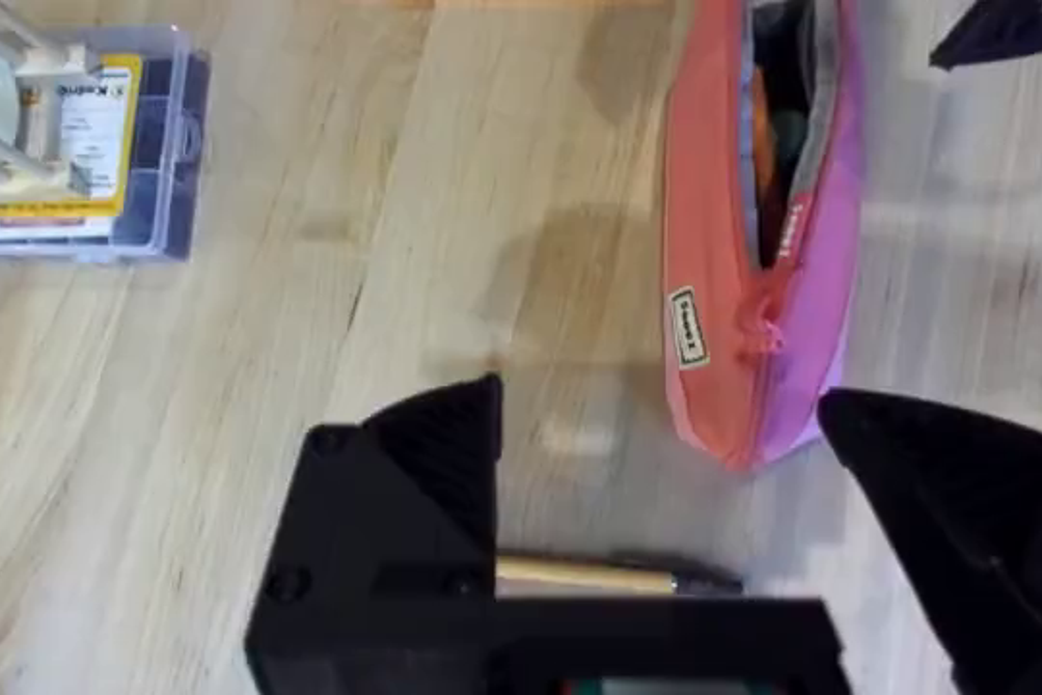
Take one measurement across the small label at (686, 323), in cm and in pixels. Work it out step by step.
True span: about 3.4 cm
Opposite edges: (679, 291), (695, 366)
Apparent span = sqrt((695 - 679)^2 + (366 - 291)^2) = 77 px
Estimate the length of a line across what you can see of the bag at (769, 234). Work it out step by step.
True span: about 8.0 cm
Opposite edges: (665, 232), (856, 236)
Apparent span = sqrt((856 - 665)^2 + (236 - 232)^2) = 191 px
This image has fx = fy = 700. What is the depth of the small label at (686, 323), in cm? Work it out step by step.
Depth = focal length * true span / apparent span = 700 * 3.4 / 77 = 30.9 cm
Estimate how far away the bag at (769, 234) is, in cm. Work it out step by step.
Depth = focal length * true span / apparent span = 700 * 8.0 / 191 = 29.3 cm
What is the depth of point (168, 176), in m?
0.39
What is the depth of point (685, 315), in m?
0.31
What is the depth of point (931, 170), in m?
0.36
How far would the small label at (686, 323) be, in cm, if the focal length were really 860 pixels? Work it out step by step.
Depth = focal length * true span / apparent span = 860 * 3.4 / 77 = 38.0 cm
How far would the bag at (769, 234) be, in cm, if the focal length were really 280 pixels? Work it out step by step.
Depth = focal length * true span / apparent span = 280 * 8.0 / 191 = 11.7 cm
